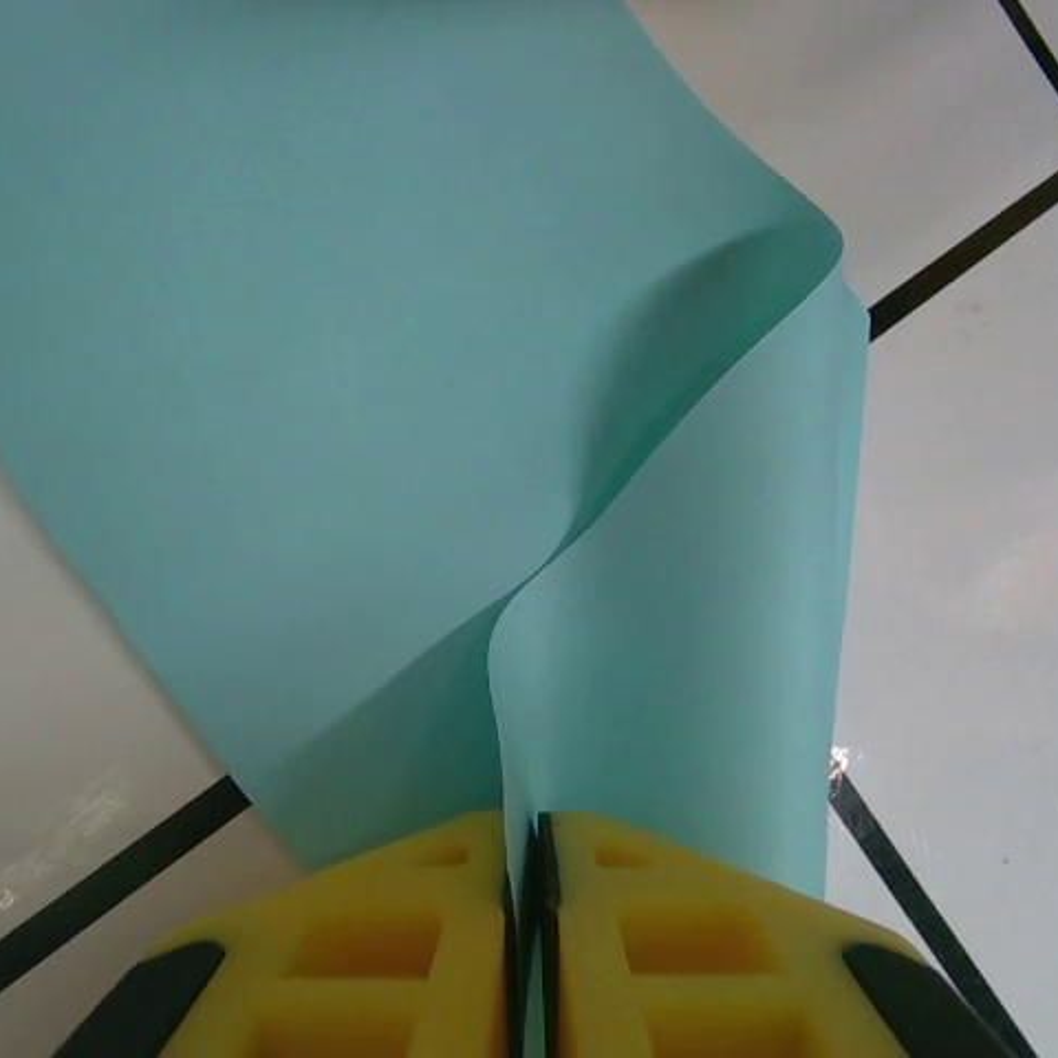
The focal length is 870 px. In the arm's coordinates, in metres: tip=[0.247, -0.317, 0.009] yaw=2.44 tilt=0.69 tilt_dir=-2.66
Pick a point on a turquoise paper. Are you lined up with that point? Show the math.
Turquoise paper: at (415, 364)
Where the gripper would land if lowered straight down: (525, 847)
Gap right in the image ~ -0.014 m
Gap up in the image ~ 0.054 m
Image right, in the arm's axes = (cos(yaw), sin(yaw)) = (cos(2.44), sin(2.44)) = (-0.764, 0.645)
Image up, in the arm's axes = (-sin(yaw), cos(yaw)) = (-0.645, -0.764)
Move = gap right * image right + gap up * image up = -0.014 * (-0.764, 0.645) + 0.054 * (-0.645, -0.764) = (-0.024, -0.050) m
Target = tip + move = (0.247, -0.317) + (-0.024, -0.050) = (0.223, -0.367) m
Length of the move = sqrt((-0.024)**2 + (-0.050)**2) = 0.055 m
Lined up (within 0.02 m)? 0.055 >= 0.02, so no
